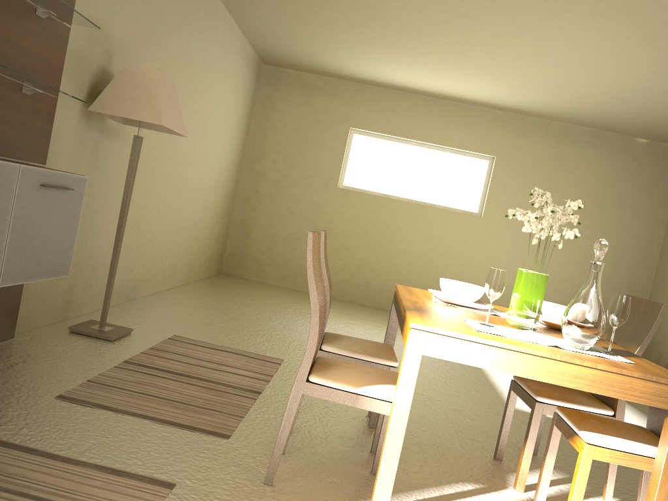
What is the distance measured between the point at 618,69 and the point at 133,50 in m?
4.28

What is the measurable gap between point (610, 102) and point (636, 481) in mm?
4556

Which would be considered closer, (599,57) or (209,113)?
(599,57)

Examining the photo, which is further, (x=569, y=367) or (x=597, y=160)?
(x=597, y=160)

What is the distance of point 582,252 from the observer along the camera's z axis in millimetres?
7840

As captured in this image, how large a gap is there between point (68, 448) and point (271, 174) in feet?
20.1

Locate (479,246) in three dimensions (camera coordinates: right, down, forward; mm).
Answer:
(1991, -49, 7934)

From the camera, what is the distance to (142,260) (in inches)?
206

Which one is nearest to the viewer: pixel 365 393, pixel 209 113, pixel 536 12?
pixel 365 393

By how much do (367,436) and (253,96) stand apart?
19.2 ft

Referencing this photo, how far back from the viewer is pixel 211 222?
281 inches

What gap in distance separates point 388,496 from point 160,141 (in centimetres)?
392

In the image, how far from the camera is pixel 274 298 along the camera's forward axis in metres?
7.04

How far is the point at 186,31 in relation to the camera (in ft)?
16.8

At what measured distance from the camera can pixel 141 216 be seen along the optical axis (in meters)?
5.00

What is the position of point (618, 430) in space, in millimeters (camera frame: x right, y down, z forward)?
(1154, 728, 2345)

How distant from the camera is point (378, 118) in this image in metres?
7.96

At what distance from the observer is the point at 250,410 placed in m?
3.07

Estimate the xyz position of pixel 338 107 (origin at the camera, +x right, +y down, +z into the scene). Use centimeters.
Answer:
(6, -197, 799)

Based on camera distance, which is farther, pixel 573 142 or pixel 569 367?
pixel 573 142

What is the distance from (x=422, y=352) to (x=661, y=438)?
88 cm

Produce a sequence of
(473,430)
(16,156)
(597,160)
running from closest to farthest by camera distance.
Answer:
1. (16,156)
2. (473,430)
3. (597,160)

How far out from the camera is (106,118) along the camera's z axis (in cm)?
404
